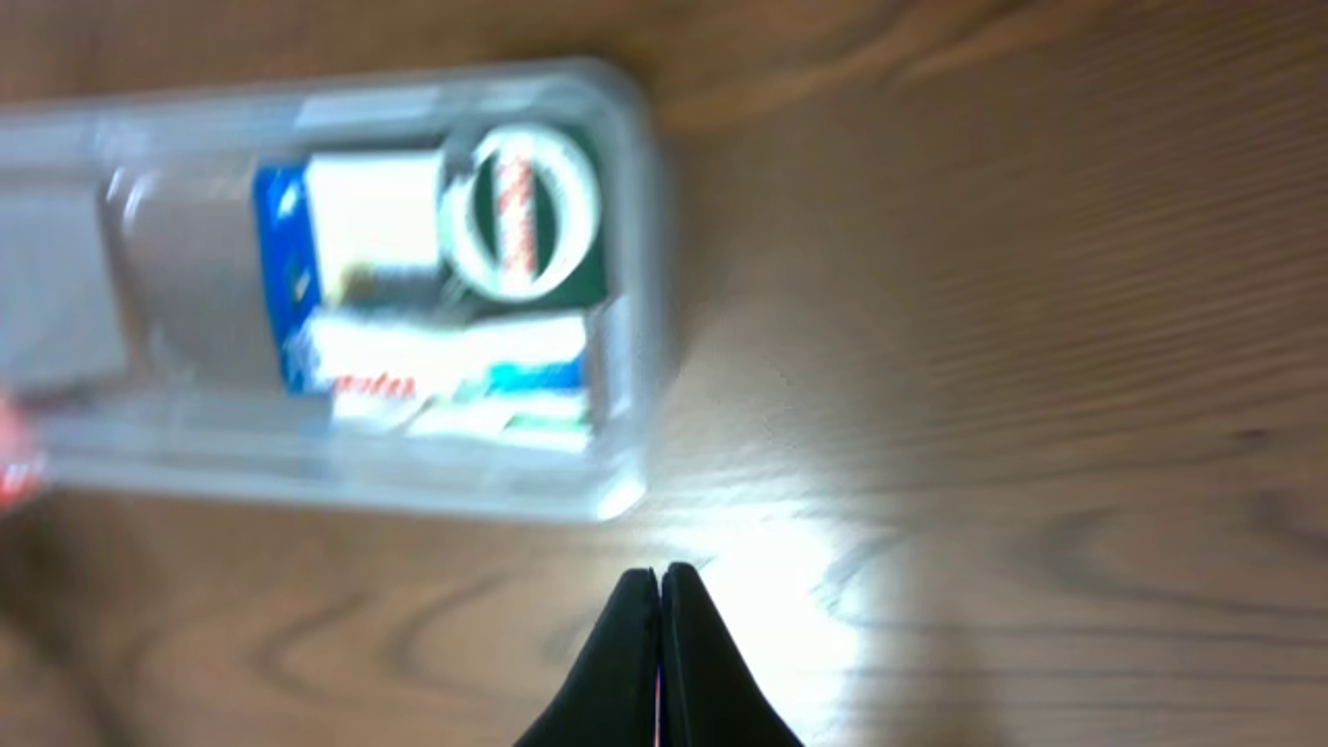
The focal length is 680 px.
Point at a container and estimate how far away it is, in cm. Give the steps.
Location: (177, 426)
Edges: (335, 81), (335, 505)
Apparent size = 505 − 81 = 424 px
Actual size ≈ 21.3 cm
Depth = focal length × actual size ÷ apparent size = 680 × 21.3 ÷ 424 = 34.2 cm
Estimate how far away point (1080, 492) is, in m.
0.266
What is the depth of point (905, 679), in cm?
30.4
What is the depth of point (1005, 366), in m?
0.261
